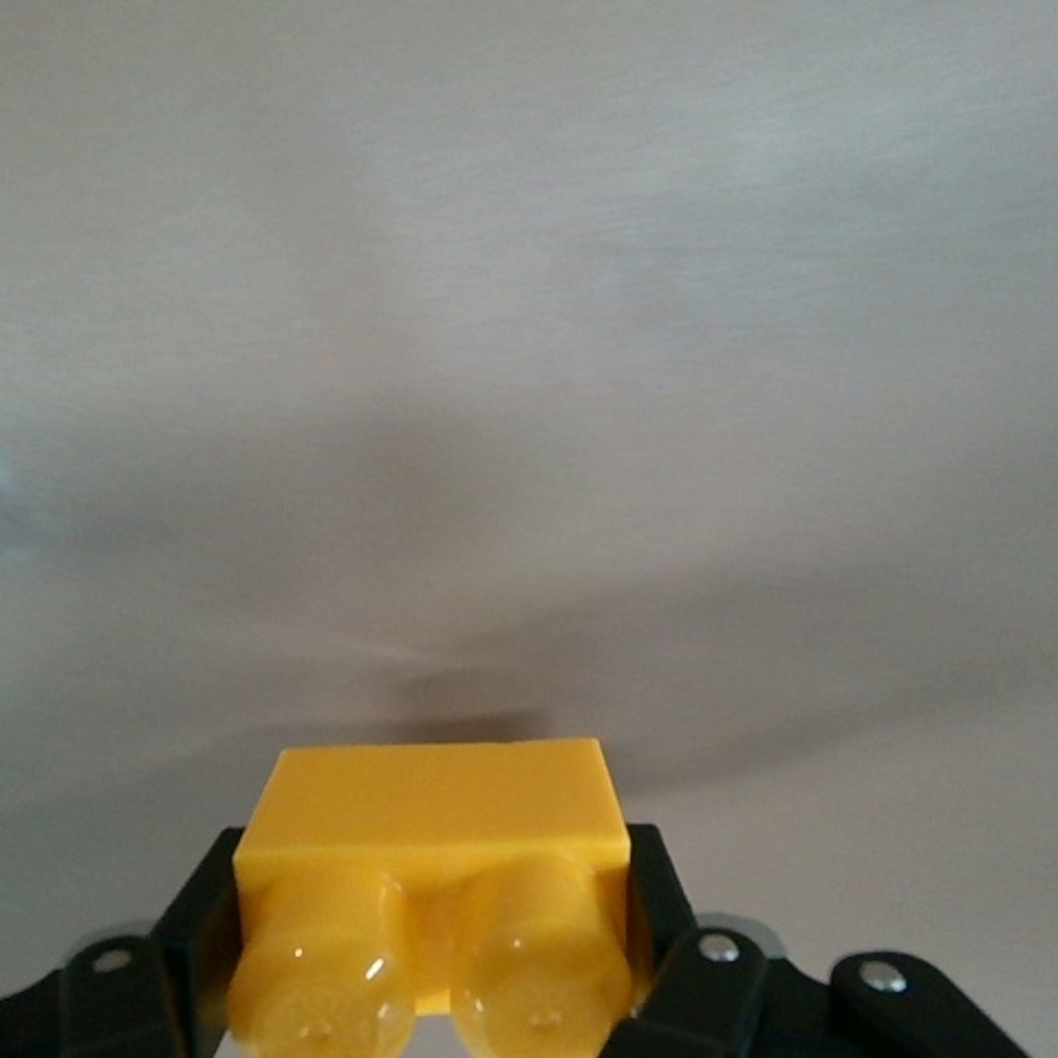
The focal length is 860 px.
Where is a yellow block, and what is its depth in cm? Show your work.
Location: (417, 880)
Opposite edges: (241, 898), (624, 898)
Size in pixels = 624 − 241 = 383 px
True size ≈ 6.1 cm
Depth = focal length × true size / size in pixels = 860 × 6.1 / 383 = 13.7 cm
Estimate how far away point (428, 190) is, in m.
0.174
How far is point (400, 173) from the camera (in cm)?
17.3
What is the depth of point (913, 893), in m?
0.220
